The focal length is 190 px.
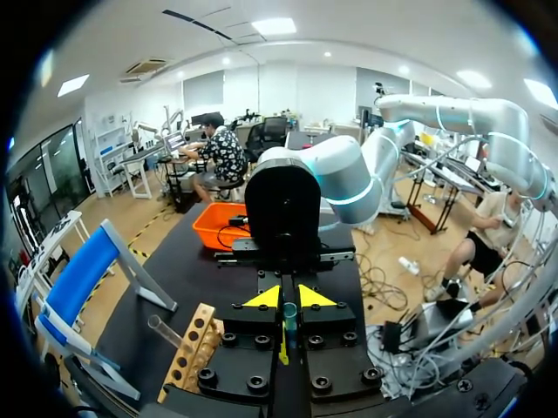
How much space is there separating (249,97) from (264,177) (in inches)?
210.70

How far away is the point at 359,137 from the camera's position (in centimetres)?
430.0

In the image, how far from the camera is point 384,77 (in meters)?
3.420

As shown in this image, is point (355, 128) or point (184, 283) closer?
point (184, 283)

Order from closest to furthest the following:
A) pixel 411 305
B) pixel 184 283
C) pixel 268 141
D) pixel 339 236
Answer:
pixel 184 283, pixel 339 236, pixel 411 305, pixel 268 141

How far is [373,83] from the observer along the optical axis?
11.821 feet

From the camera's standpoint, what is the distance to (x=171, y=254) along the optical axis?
0.532 meters

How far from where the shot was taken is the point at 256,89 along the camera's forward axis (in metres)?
4.099

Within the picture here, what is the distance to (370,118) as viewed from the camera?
409.3cm

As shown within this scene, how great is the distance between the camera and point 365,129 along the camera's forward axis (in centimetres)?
408.9

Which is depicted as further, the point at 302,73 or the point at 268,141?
the point at 302,73

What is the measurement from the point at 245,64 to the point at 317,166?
5364 mm

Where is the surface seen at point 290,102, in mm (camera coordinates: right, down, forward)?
(64, -3064, 4207)

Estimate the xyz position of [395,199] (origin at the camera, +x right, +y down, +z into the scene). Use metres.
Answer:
(1.455, -0.250, 2.217)

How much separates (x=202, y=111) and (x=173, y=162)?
426.1cm

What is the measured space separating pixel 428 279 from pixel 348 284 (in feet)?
4.701

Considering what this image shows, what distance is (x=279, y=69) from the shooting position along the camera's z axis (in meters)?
3.698
